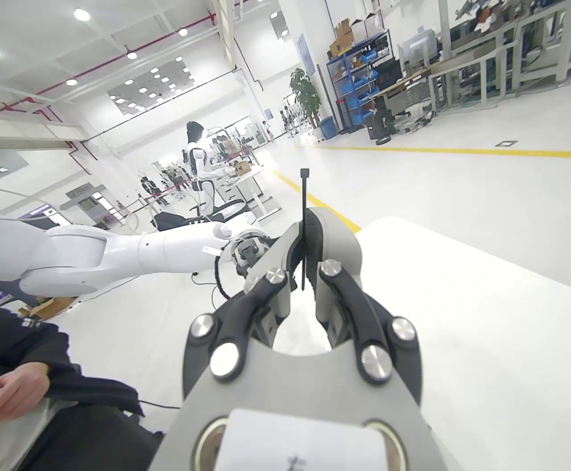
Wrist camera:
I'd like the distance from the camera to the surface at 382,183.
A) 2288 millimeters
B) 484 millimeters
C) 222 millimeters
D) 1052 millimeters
A)
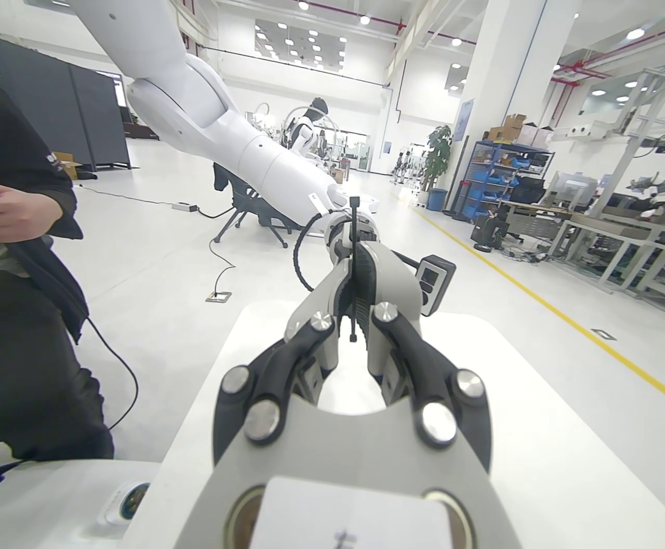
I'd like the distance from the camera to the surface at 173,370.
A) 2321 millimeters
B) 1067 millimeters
B)
